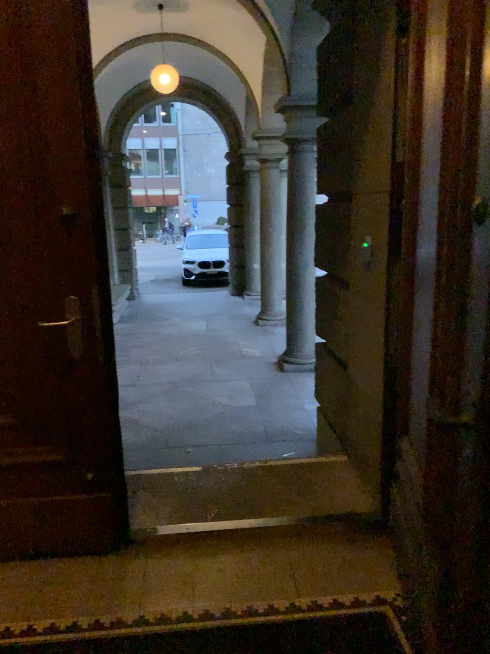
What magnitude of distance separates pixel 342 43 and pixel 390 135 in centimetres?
122

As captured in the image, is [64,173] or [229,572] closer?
[64,173]

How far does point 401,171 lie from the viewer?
6.91ft

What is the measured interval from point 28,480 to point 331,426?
87.7 inches

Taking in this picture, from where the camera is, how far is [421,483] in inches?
61.0

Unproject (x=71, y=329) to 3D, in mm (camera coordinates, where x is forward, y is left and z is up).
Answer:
(2129, 680, -38)

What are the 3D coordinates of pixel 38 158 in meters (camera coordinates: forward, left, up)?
(1.99, 0.76, 0.60)

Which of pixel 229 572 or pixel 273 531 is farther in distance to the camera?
pixel 273 531

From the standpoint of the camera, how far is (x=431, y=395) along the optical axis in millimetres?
1328

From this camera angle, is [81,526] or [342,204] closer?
[81,526]

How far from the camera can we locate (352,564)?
7.22 feet

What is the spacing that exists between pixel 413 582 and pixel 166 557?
103cm

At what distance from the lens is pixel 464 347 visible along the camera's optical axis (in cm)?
113

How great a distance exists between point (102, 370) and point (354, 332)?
1.38m

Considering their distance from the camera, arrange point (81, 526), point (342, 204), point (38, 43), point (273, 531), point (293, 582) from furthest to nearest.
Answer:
point (342, 204)
point (273, 531)
point (81, 526)
point (293, 582)
point (38, 43)

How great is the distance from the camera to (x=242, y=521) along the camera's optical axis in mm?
2436

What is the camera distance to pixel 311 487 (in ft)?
8.99

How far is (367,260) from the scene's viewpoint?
262 cm

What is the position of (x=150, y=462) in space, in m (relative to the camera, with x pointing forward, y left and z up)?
(4.59, 0.79, -1.21)

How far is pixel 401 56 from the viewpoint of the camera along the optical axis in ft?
6.60

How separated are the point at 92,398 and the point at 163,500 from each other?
0.73 meters

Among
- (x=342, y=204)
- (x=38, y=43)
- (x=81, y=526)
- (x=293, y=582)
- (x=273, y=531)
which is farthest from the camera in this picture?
(x=342, y=204)

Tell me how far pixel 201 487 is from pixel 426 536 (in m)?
1.49
